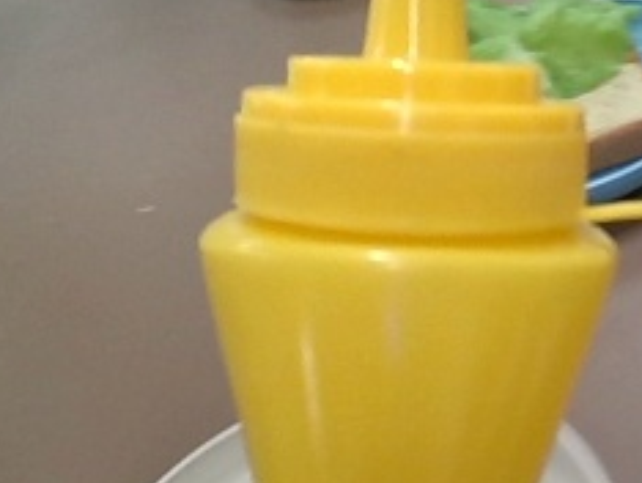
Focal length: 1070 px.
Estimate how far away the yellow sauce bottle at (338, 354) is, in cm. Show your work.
Actual size ≈ 3.6 cm
Endpoints: (215, 318), (557, 420)
Size in pixels = √((557 − 215)² + (420 − 318)²) = 357 px
Depth = focal length × actual size ÷ size in pixels = 1070 × 3.6 ÷ 357 = 10.8 cm
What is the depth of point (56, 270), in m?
0.606
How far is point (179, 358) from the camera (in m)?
0.510
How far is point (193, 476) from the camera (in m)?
0.412
